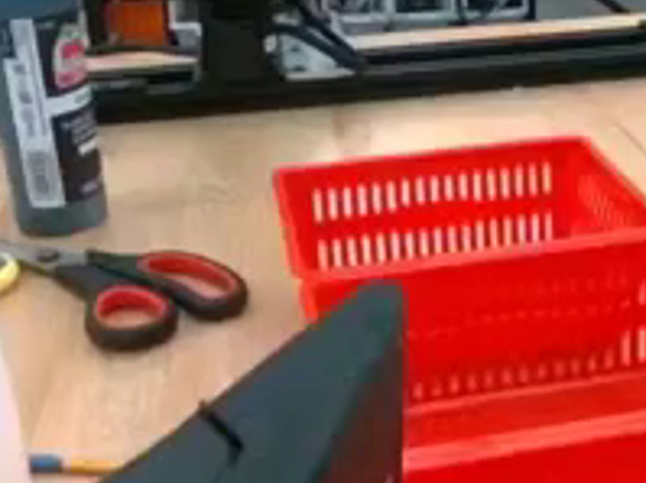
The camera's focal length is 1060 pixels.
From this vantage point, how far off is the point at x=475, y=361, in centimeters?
Roughly 41.2 centimeters
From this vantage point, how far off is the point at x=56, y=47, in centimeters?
Roughly 53.8 centimeters
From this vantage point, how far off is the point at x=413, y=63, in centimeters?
Roughly 78.4 centimeters
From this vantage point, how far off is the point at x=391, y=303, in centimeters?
Roughly 9.9 centimeters
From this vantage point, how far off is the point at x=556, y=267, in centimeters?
Roughly 39.9 centimeters
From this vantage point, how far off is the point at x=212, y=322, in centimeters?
Roughly 48.6 centimeters
